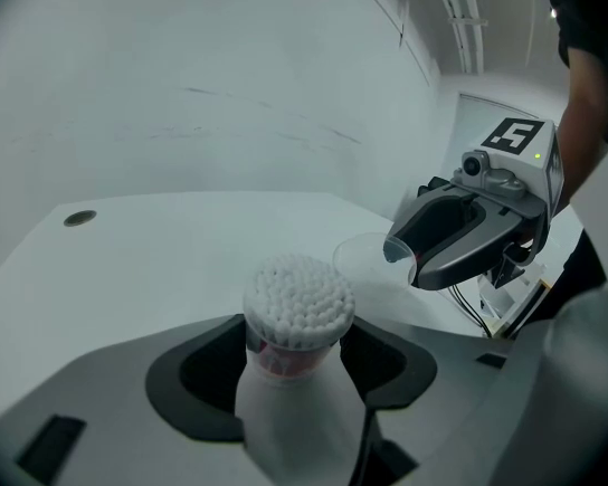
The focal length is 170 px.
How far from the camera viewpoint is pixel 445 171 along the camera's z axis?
68.82 inches

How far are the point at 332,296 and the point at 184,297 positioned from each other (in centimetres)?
15.4

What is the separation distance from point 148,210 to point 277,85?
2.146ft

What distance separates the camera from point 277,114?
57.7 cm

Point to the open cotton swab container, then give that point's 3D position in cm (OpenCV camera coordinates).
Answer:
(300, 302), at (-0.1, 2.3, 6.3)

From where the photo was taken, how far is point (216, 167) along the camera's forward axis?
1.794ft

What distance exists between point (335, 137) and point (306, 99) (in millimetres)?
274

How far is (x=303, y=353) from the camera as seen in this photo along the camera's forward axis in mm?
65

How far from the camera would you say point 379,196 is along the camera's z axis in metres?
1.45

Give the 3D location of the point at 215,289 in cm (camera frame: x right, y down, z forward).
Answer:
(-9.5, 5.2, 16.6)

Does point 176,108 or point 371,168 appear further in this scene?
point 371,168

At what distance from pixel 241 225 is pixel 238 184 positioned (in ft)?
1.39

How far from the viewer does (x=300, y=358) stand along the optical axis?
68 millimetres

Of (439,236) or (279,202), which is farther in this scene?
(279,202)

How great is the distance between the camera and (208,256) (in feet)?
0.68

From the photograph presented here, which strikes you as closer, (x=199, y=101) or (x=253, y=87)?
(x=199, y=101)

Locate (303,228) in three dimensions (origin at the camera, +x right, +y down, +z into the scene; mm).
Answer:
(-1, -31, 355)

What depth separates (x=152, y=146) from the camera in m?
0.37
